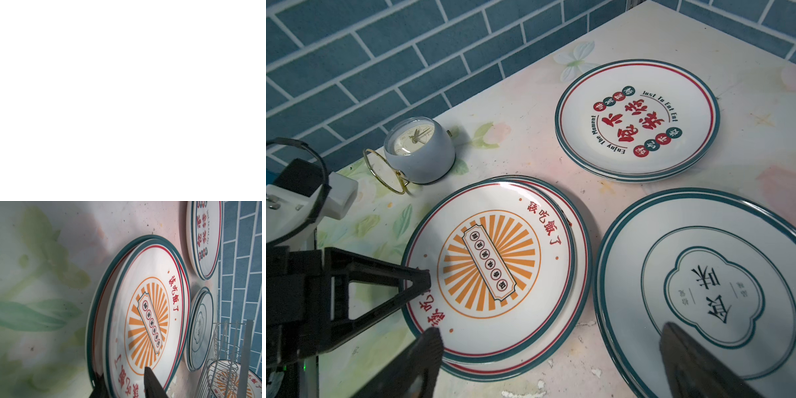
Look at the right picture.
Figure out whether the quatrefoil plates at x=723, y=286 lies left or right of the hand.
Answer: Right
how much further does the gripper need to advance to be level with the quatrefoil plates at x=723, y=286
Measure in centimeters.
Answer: 8.5 centimeters
